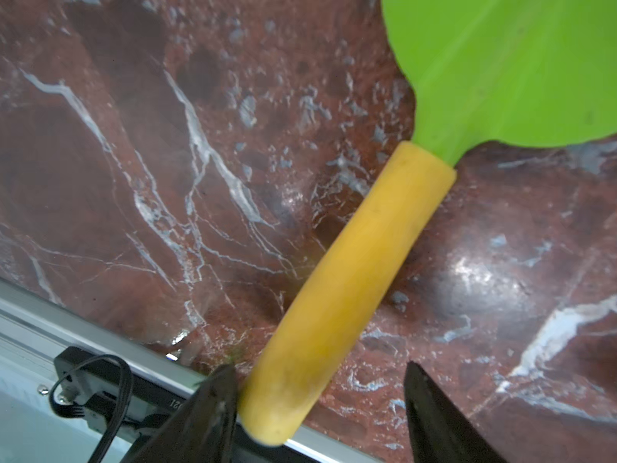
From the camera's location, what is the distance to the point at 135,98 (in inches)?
3.71

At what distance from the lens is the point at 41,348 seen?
0.196 metres

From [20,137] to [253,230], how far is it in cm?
11.0

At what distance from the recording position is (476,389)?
108 mm

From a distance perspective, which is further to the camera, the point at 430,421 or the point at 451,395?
the point at 451,395

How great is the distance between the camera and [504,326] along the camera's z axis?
92mm

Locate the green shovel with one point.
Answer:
(349,288)

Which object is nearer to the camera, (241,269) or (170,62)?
(170,62)

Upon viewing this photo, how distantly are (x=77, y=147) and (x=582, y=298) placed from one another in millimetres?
195

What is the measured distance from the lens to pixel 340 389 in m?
0.131

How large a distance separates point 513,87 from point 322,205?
6.0 centimetres

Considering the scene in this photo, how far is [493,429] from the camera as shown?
0.115 metres

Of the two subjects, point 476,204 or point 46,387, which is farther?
point 46,387

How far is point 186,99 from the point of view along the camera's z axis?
8.9 centimetres

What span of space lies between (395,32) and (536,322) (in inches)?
3.93

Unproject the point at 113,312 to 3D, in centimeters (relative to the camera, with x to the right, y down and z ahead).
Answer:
(-11.3, 4.4, 15.6)

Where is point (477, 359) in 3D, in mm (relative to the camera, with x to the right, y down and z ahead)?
(68, 48, 102)

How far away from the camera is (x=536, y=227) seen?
0.076 m
